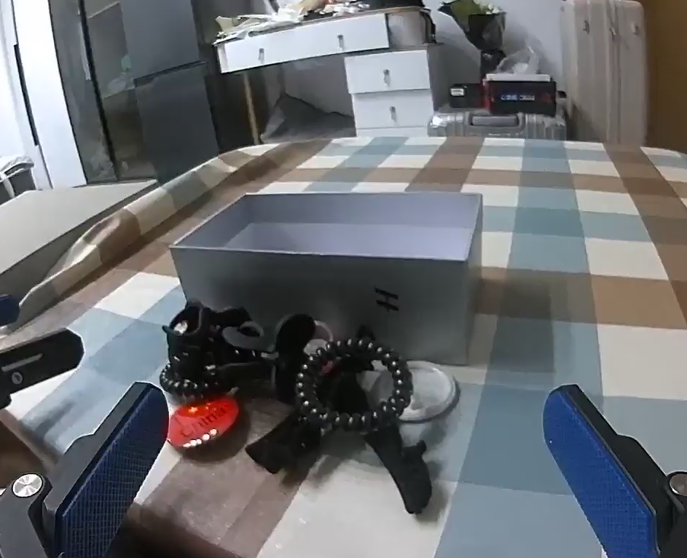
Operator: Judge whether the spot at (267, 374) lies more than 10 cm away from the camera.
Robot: Yes.
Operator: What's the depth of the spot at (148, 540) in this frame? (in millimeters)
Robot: About 167 mm.
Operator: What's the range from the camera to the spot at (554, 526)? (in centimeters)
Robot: About 14.3 cm.
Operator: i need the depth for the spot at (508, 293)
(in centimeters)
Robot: About 29.1 cm.
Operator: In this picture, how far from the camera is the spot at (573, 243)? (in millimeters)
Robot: About 338 mm.
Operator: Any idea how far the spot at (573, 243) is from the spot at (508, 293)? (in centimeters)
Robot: About 10.1 cm.
